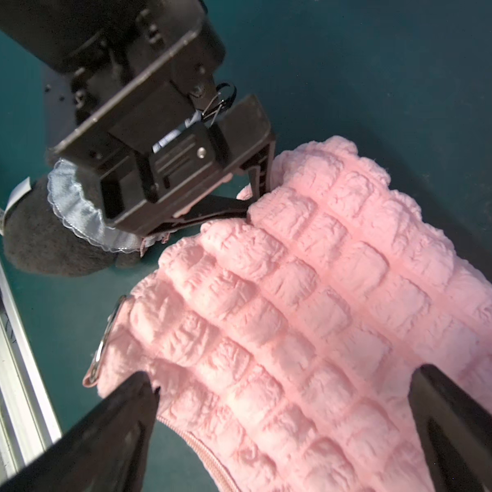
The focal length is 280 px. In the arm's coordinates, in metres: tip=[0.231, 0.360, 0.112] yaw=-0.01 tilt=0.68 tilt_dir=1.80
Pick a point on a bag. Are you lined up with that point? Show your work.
Bag: pixel (308, 320)
Spot straight below the gripper: (291, 365)
Offset right in the picture ≈ 0.009 m
Offset up in the picture ≈ 0.019 m
Picture right, in the arm's axes = (cos(yaw), sin(yaw)) = (cos(-0.01), sin(-0.01)) = (1.000, -0.010)
Picture up, in the arm's axes = (-sin(yaw), cos(yaw)) = (0.010, 1.000)
Move = offset right × picture right + offset up × picture up = 0.009 × (1.000, -0.010) + 0.019 × (0.010, 1.000) = (0.009, 0.019) m
Goal = tip + move = (0.231, 0.360) + (0.009, 0.019) = (0.240, 0.379) m
Distance to move = √(0.009² + 0.019²) = 0.021 m
Lined up (within 0.02 m)? 0.021 ≥ 0.02, so no
